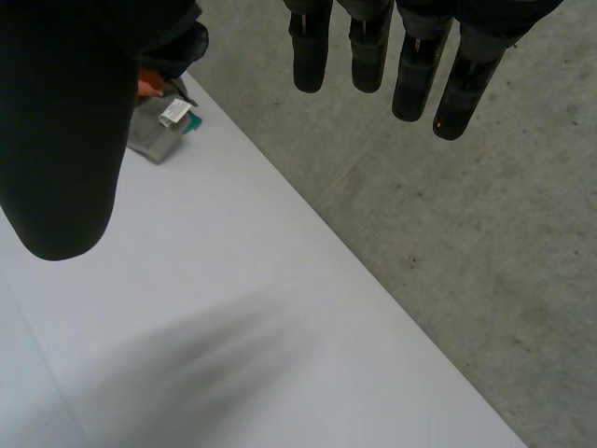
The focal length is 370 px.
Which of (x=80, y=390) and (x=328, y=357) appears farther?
(x=328, y=357)

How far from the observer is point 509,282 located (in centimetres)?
58.1

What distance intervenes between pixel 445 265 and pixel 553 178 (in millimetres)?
208

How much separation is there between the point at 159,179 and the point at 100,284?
19.7 cm

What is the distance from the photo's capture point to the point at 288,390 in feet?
1.158

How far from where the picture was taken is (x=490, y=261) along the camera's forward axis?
592 mm

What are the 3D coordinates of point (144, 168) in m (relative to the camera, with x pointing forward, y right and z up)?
(0.471, -0.194, 0.067)

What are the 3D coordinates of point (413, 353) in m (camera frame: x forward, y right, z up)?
(0.567, 0.183, -0.205)

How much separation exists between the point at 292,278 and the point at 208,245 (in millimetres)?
128

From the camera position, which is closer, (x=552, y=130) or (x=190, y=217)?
(x=190, y=217)

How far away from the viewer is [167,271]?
0.368 m

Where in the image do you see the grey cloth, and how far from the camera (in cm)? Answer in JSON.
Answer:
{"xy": [151, 133], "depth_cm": 49.7}

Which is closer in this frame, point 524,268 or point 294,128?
point 524,268

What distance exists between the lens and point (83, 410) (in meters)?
0.235

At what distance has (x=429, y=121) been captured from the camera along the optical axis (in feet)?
2.049

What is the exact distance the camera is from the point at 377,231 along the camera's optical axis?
686mm

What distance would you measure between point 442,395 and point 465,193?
0.314 m

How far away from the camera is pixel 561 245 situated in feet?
1.780
